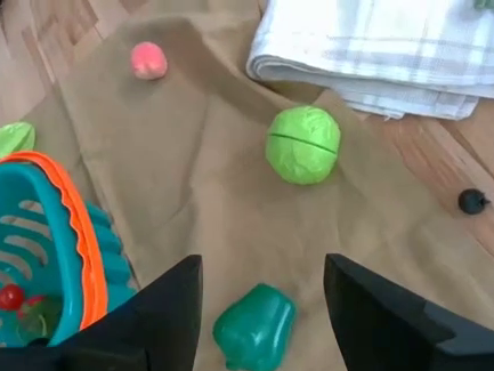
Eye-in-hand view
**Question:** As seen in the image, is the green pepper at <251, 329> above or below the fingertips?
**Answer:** The green pepper at <251, 329> appears below the fingertips in the image.

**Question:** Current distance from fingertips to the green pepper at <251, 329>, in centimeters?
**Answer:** Estimated at 12.8 cm.

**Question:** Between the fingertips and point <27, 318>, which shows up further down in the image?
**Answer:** In the image, point <27, 318> appears further down.

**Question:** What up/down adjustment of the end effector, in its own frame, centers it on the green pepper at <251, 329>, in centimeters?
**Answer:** It's 9.3 cm down.

